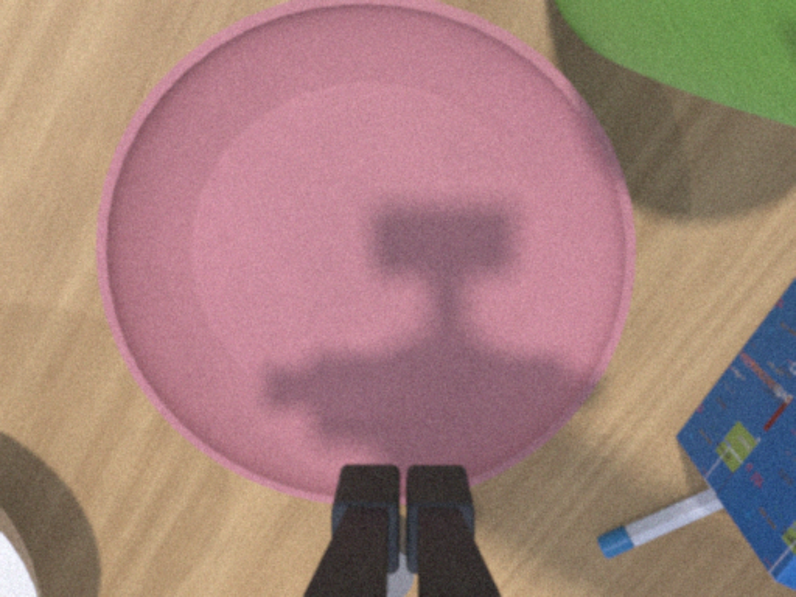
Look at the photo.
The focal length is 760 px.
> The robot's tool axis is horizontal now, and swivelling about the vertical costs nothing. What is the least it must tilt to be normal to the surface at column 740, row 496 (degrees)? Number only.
0
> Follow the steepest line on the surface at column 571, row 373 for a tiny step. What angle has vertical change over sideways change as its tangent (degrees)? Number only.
42
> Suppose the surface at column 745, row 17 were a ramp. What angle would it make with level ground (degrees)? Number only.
90
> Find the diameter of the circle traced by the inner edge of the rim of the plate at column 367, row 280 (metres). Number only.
0.19
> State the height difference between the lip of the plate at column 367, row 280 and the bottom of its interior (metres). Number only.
0.02
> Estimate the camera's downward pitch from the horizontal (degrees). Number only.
70
